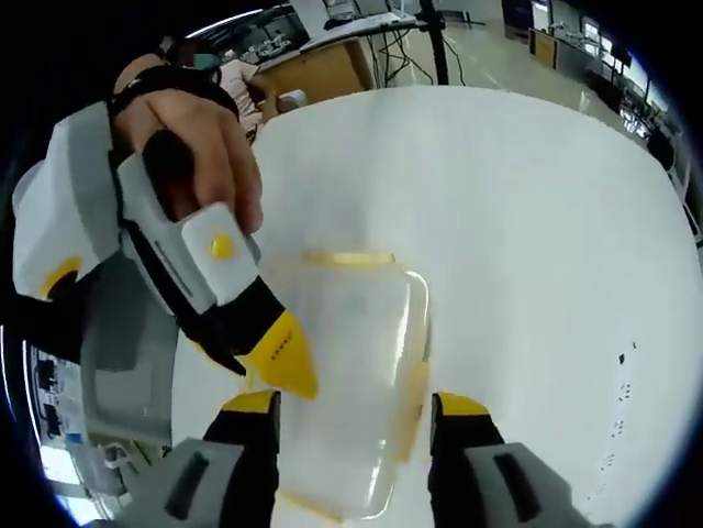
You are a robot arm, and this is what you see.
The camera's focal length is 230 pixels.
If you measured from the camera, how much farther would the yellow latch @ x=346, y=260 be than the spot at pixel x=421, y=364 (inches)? ~2.1 in
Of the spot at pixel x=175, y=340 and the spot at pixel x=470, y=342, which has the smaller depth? the spot at pixel x=470, y=342
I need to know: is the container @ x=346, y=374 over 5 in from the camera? yes
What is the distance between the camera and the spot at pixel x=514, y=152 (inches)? ~8.7 in
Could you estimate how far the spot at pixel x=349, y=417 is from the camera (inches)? ~7.1 in
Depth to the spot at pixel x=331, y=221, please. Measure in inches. ~10.2 in
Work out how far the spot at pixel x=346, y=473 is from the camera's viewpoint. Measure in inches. ~6.4 in
